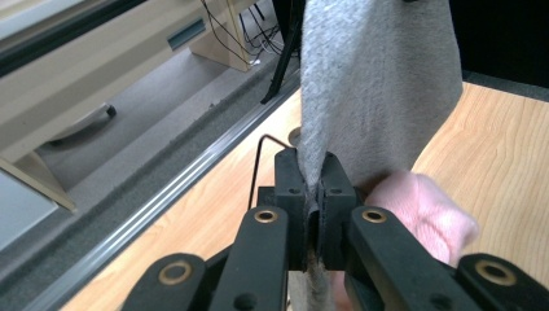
Prompt: Distance of pixel (504, 100) from the lens?
a: 10 cm
b: 44 cm
c: 21 cm
Response: b

Prompt: Please tell me whether pixel (5, 250) or pixel (240, 252) is farther from the camera.
a: pixel (5, 250)
b: pixel (240, 252)
Response: a

Prompt: Give the range difference of pixel (209, 119) relative to pixel (266, 246).
a: 140 cm
b: 411 cm
c: 239 cm
Response: a

Prompt: How far off is pixel (237, 135) from whoever took this picture?
a: 135 cm
b: 85 cm
Response: a

Prompt: Report the depth value at pixel (431, 219).
a: 15 cm
b: 4 cm
c: 8 cm
Response: a

Prompt: I need the actual distance from pixel (431, 219) to pixel (5, 250), not the on-screen one.
a: 308 cm
b: 152 cm
Response: b

